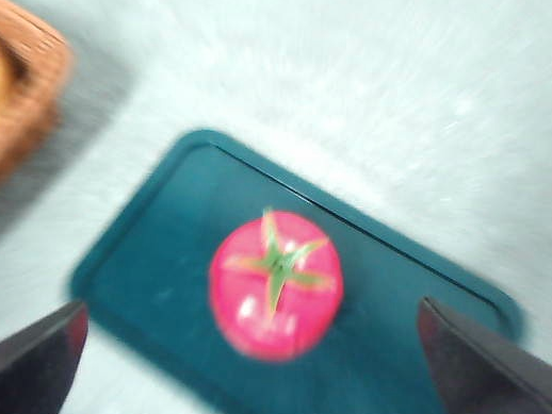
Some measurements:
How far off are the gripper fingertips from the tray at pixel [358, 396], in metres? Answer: 0.197
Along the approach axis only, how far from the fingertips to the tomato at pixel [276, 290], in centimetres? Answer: 11.0
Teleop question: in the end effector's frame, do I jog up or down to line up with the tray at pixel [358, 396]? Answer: down
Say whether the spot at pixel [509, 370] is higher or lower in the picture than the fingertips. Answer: lower
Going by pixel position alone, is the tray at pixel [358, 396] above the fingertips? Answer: no
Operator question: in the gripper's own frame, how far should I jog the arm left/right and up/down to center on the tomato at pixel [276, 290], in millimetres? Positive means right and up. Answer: [12, -62]
